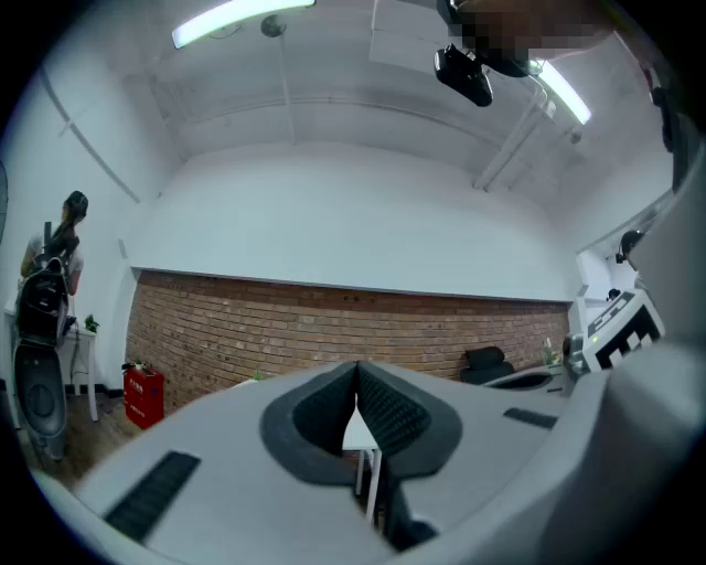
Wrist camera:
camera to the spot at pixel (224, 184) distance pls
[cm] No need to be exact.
Approximately 123 cm.
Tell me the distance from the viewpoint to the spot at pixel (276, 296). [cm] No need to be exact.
The camera is 111 cm from the spot at pixel (276, 296).
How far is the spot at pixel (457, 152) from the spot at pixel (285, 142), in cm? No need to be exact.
The distance is about 200 cm.
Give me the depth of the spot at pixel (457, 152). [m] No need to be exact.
Somewhere near 1.48 m.
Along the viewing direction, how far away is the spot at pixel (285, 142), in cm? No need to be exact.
I'd say 149 cm.
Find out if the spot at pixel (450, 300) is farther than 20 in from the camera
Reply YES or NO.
YES
